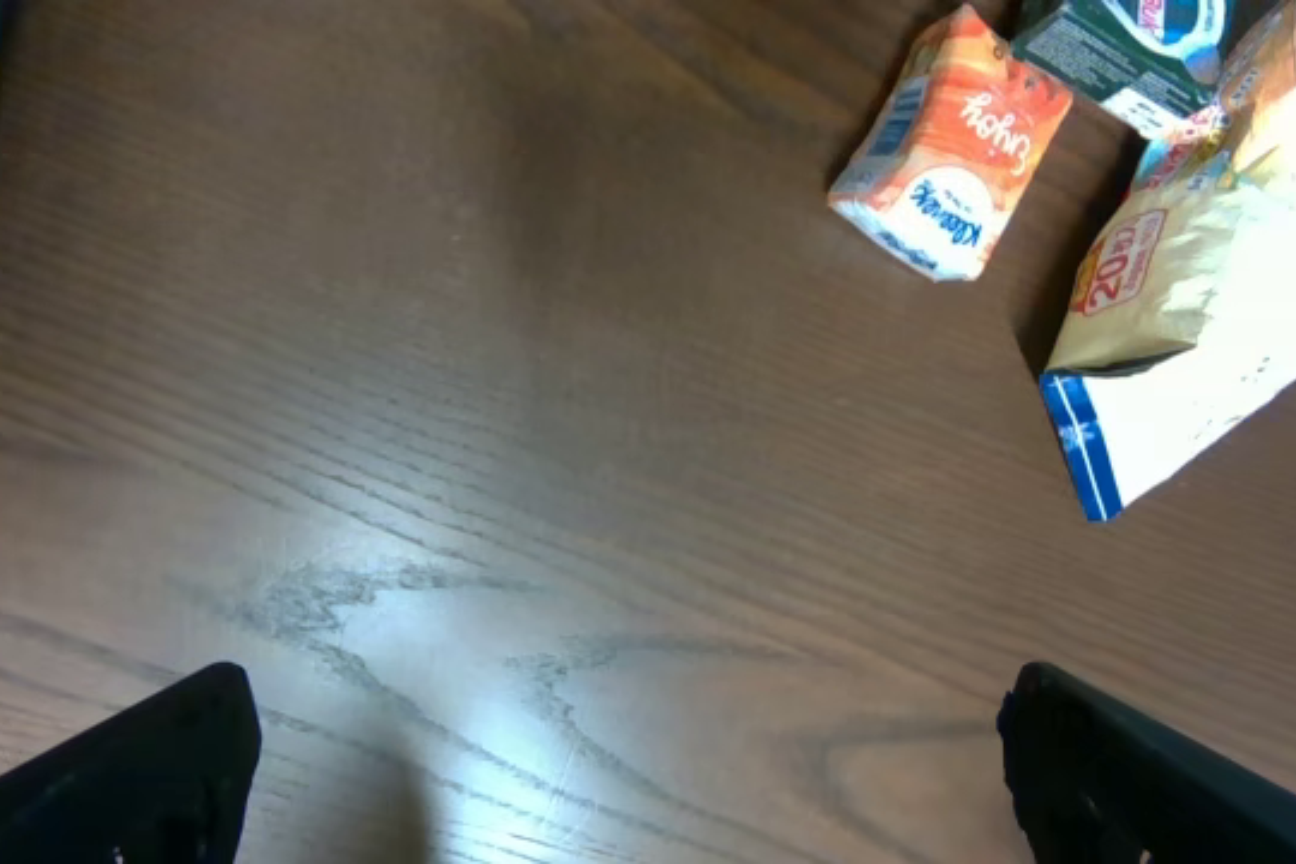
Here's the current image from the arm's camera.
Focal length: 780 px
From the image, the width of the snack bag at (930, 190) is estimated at 54 mm.
